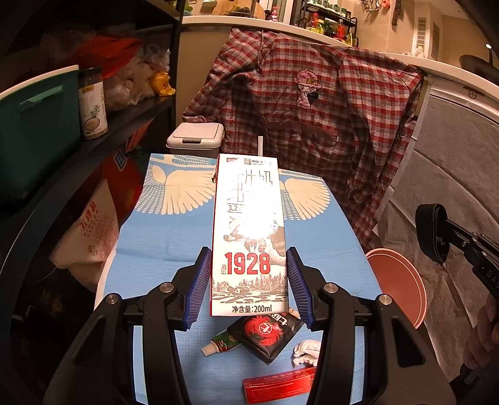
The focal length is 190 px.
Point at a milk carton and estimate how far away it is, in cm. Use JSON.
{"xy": [249, 233], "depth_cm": 12.4}
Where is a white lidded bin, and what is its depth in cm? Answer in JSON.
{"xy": [196, 138], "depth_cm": 61.8}
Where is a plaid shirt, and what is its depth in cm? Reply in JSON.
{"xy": [315, 124], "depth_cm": 65.4}
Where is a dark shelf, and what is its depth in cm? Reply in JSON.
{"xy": [140, 115], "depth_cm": 42.7}
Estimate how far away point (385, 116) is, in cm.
45.3
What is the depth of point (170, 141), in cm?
59.5
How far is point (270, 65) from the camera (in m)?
0.607
